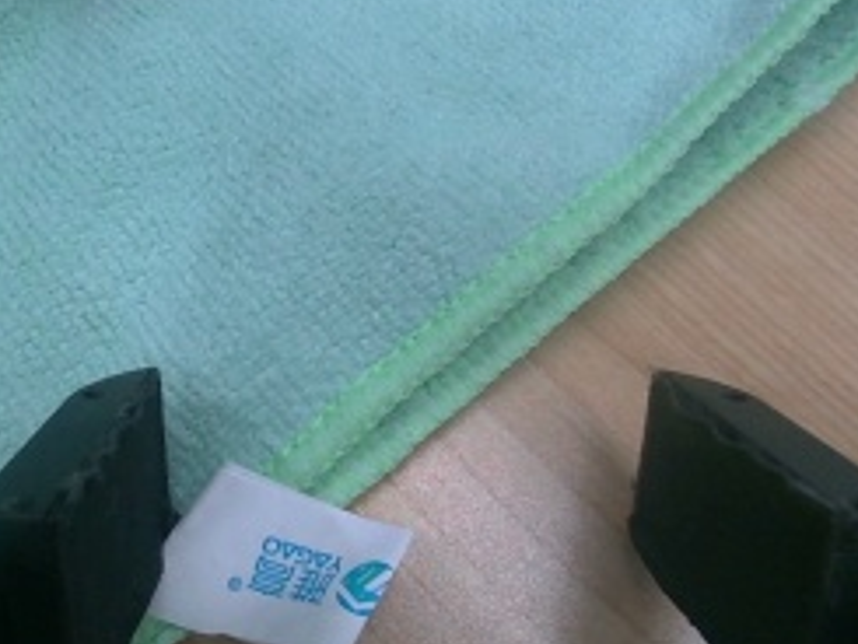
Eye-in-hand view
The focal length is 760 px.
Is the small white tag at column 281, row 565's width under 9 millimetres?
no

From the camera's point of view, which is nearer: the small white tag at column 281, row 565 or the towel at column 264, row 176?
small white tag

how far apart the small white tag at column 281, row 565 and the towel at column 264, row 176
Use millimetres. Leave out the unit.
65

